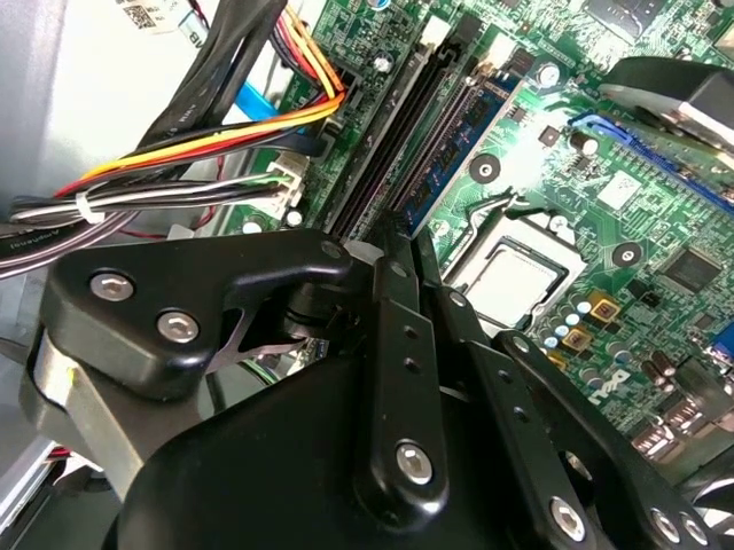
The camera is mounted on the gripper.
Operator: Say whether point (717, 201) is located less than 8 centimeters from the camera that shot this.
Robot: No.
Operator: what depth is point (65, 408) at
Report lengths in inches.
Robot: Somewhere near 3.1 inches.
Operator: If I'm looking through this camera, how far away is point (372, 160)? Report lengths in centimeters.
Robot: Roughly 16.7 centimeters from the viewpoint.
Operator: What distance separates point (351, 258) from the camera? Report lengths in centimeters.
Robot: The depth is 12.1 centimeters.
